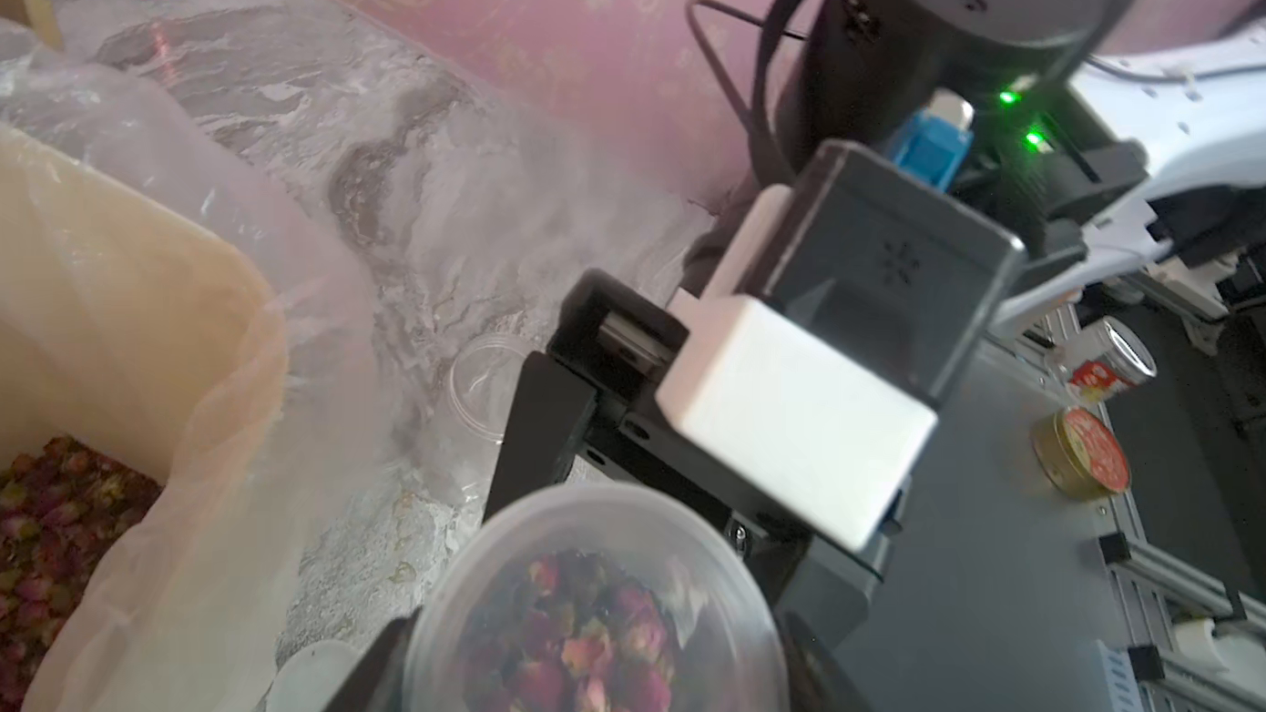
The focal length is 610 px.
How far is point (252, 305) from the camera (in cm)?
18.5
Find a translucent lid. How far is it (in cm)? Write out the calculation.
Location: (597, 680)
Opposite edges: (407, 668), (783, 668)
Apparent span = 783 - 407 = 376 px
True span ≈ 5.1 cm
Distance = focal length · true span / apparent span = 610 · 5.1 / 376 = 8.3 cm
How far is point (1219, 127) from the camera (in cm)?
25.5
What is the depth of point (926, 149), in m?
0.098
